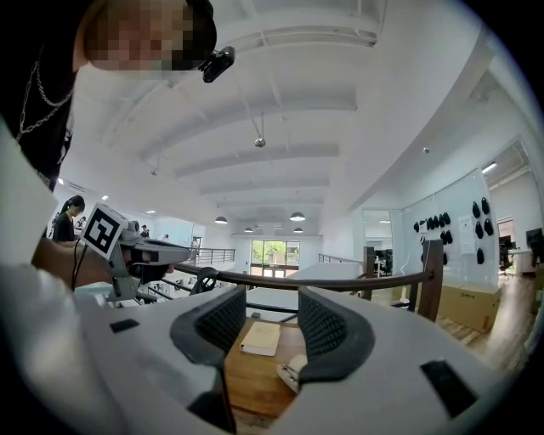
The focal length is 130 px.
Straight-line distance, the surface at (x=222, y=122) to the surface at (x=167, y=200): 456.8cm.
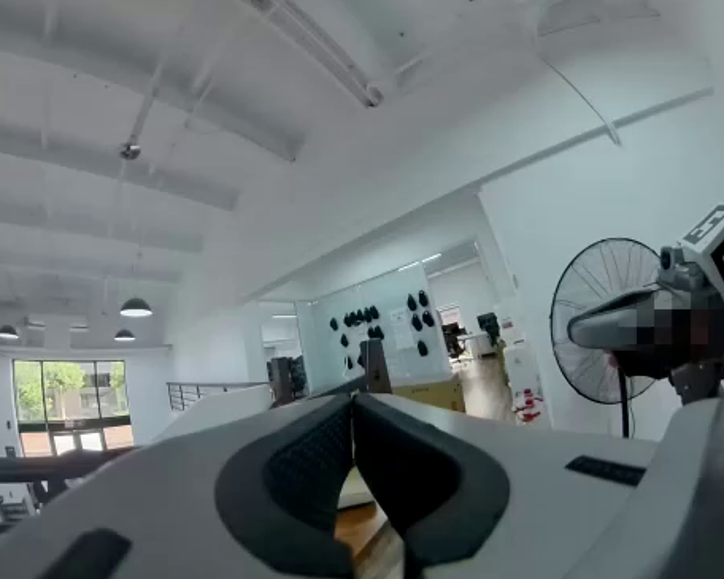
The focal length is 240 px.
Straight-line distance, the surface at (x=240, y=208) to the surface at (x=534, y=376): 424.2cm.
